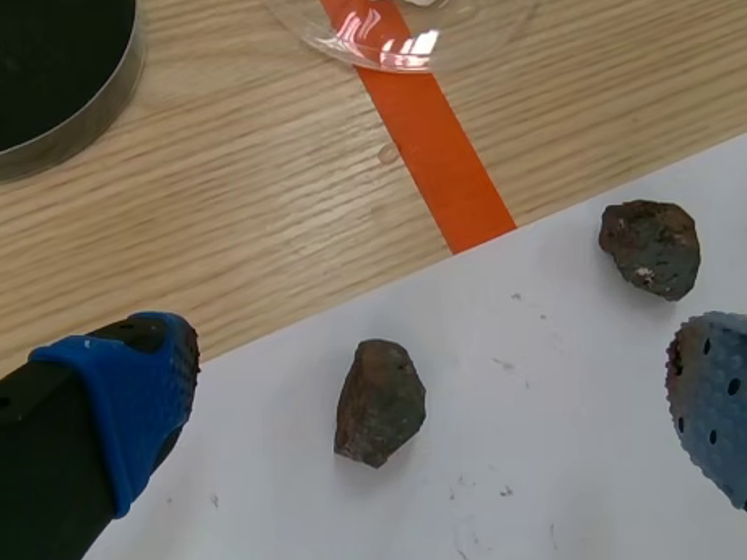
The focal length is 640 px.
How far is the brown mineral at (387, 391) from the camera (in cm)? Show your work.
Real span ~ 2.6 cm
Opposite edges: (362, 461), (403, 349)
Span in the image = sqrt((403 - 362)**2 + (461 - 349)**2) = 119 px
Depth = focal length * real span / span in the image = 640 * 2.6 / 119 = 14.0 cm
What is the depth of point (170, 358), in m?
0.099
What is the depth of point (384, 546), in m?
0.146
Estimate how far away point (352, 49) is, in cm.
17.9
